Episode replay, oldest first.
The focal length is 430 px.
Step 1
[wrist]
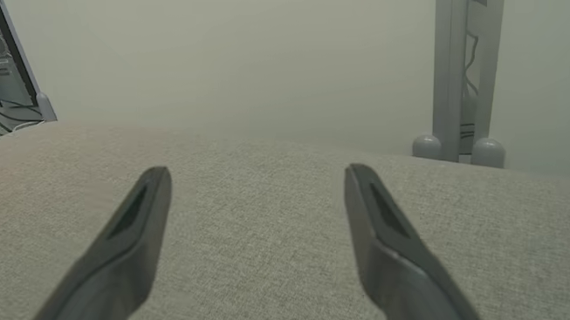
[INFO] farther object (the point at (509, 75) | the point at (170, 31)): The point at (170, 31).
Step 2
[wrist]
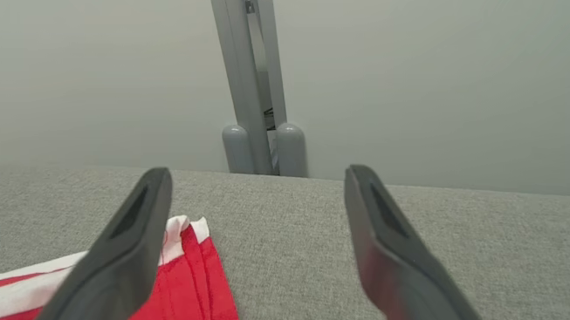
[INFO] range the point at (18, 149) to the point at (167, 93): 36.5 cm.
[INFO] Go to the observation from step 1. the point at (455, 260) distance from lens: 23.4 cm.
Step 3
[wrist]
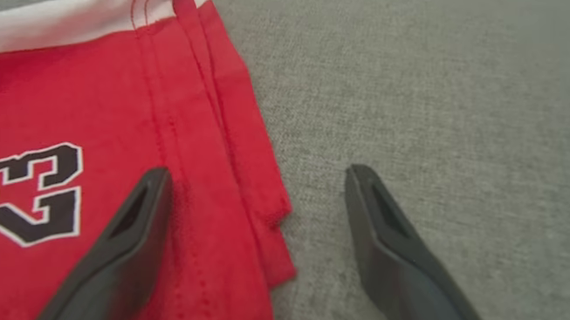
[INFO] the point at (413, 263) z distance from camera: 8.1 cm.
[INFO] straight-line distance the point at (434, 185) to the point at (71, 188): 9.8 cm.
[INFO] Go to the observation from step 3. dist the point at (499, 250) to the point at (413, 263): 3.9 cm.
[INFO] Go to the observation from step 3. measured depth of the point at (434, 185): 12.1 cm.
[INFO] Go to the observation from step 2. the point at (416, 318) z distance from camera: 7.2 cm.
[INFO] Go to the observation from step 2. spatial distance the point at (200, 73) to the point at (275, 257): 37.7 cm.
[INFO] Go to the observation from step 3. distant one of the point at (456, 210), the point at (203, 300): The point at (456, 210).
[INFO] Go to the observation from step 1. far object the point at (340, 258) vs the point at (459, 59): The point at (459, 59).
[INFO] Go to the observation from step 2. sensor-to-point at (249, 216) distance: 26.9 cm.
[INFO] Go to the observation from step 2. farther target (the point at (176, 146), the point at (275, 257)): The point at (176, 146).
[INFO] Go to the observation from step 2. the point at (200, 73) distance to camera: 55.7 cm.
